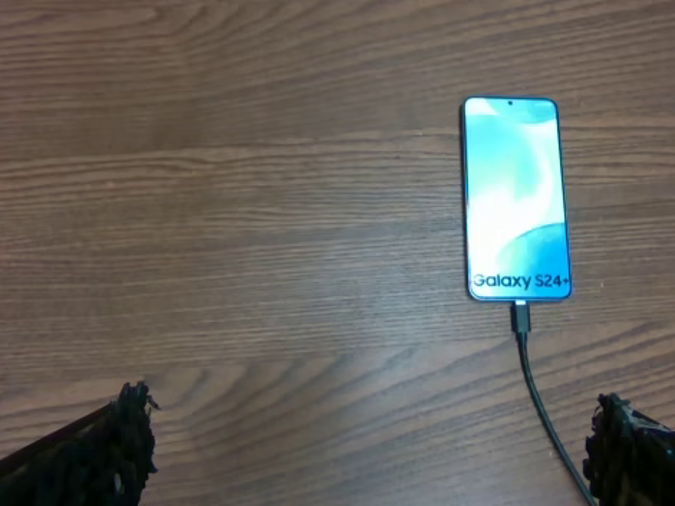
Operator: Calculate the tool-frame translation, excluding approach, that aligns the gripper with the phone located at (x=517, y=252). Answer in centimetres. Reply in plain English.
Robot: The in-plane displacement from the gripper axis to the phone located at (x=517, y=252) amounts to 10.2 centimetres to the right and 7.2 centimetres down.
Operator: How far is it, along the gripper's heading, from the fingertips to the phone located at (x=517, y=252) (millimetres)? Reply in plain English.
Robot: The fingertips would draw even with the phone located at (x=517, y=252) after a forward move of 236 millimetres.
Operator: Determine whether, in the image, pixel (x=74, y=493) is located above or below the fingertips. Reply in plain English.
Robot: In the image, pixel (x=74, y=493) is below the fingertips.
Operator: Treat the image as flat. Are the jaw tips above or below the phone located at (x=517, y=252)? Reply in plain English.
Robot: In the image, the jaw tips are below the phone located at (x=517, y=252).
